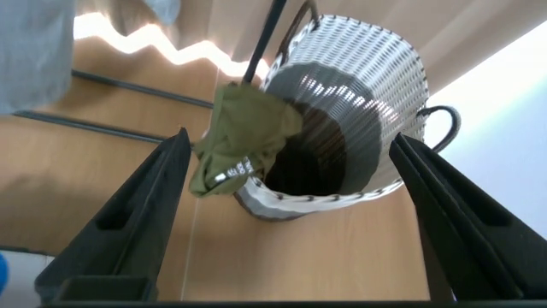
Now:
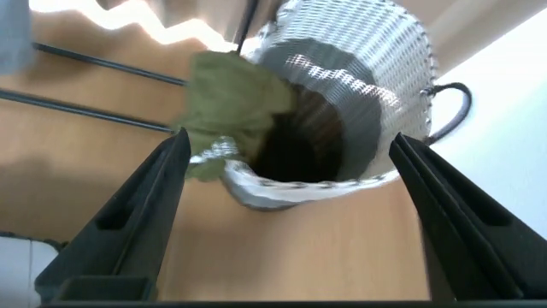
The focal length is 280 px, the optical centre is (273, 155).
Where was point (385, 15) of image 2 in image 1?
[383, 42]
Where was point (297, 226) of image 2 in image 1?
[304, 235]
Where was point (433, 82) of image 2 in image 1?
[426, 103]
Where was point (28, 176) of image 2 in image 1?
[57, 191]
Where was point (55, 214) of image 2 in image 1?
[81, 225]
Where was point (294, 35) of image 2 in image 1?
[300, 59]
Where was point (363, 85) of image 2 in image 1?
[364, 102]
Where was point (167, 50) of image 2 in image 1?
[181, 71]
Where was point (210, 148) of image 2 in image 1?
[235, 167]
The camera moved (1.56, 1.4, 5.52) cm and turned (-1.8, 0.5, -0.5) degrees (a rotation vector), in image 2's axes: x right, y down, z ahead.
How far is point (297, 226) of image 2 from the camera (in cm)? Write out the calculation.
Same point in image 1: (304, 235)
Lens distortion: small
Without the rotation = (304, 235) rotated by (1.8, -0.5, 0.5) degrees = (301, 226)
Shift in x = 301 - 297 = 4 px, too small to triangulate
Depth: about 81.8 cm
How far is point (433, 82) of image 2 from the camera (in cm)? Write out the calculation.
Same point in image 1: (426, 103)
Lens distortion: small
Without the rotation = (426, 103) rotated by (1.8, -0.5, 0.5) degrees = (424, 95)
Shift in y = 95 - 82 = 13 px
Pixels from centre = 95 - 155 = -60 px
Depth = (focal length * move down - pixels from centre * move ahead) / shift = (280 * 1.4 - (-60) * 5.52) / 13 = (392 - (-331.2)) / 13 = 723.2 / 13 = 55.6 cm
